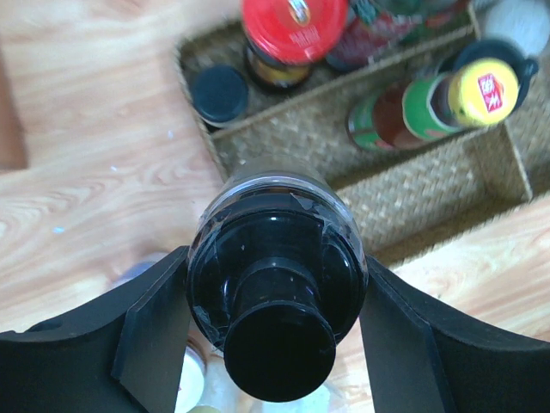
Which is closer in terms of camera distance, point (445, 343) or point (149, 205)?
point (445, 343)

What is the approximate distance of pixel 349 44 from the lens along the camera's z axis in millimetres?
281

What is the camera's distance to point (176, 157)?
0.368 meters

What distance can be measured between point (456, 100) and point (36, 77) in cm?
36.2

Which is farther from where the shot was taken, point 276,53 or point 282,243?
point 276,53

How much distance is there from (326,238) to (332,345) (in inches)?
1.26

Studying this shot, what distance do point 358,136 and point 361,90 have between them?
0.062 metres

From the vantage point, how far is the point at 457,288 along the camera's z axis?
0.406 metres

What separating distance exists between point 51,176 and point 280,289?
35.0cm

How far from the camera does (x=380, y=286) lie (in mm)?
107

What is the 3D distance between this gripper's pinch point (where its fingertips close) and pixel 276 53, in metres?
0.141

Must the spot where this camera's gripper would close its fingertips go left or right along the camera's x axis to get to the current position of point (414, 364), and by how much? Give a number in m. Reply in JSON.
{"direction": "right", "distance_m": 0.030}

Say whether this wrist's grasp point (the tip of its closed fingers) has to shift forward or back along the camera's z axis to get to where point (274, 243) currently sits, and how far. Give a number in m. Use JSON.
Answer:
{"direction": "back", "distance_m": 0.041}

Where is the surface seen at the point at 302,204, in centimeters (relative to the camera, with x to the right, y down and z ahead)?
(0.9, -0.1, 11.4)

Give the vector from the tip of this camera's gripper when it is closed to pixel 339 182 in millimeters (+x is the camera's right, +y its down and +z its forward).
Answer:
(63, -43, 216)

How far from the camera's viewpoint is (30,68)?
0.348m

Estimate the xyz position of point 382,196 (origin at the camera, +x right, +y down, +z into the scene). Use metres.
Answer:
(0.113, -0.010, 0.387)

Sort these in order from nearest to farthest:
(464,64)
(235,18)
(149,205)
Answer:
(464,64), (235,18), (149,205)

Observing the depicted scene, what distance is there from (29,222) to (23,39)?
0.567 ft

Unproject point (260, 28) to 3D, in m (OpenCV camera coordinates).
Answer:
(-0.009, -0.109, 0.228)

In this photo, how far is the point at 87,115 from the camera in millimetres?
357

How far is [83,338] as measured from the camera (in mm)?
64

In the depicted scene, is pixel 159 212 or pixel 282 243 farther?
pixel 159 212

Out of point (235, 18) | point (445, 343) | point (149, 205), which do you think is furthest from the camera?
point (149, 205)

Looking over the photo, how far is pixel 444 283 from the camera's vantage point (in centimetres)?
40.4

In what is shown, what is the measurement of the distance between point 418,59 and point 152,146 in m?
0.280

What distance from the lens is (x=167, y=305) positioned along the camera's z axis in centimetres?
10.8
